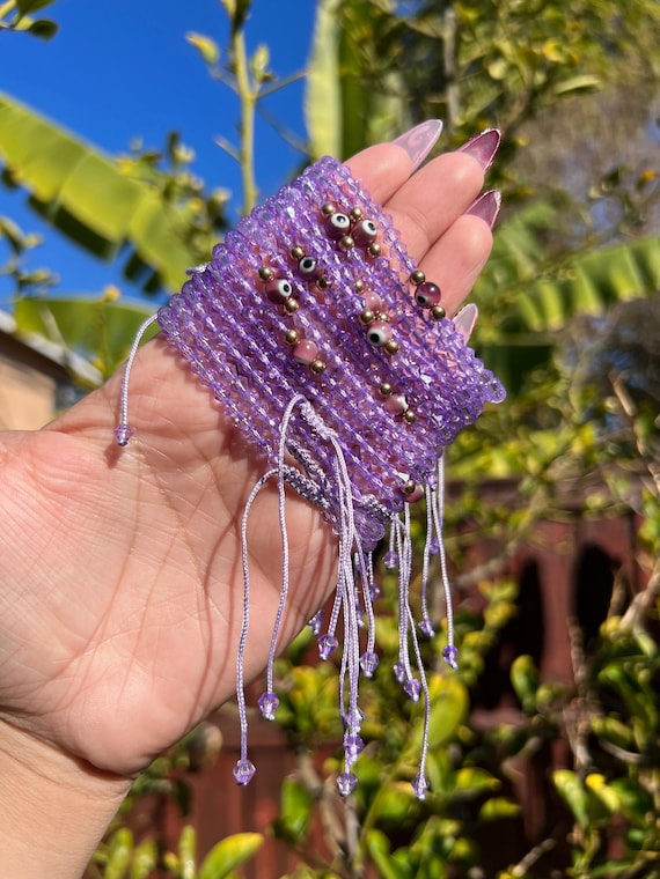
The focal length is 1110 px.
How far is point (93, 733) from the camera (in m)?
0.31
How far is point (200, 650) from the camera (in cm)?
31.3
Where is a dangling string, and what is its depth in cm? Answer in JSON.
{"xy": [243, 762], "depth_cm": 28.0}
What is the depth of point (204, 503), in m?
0.31
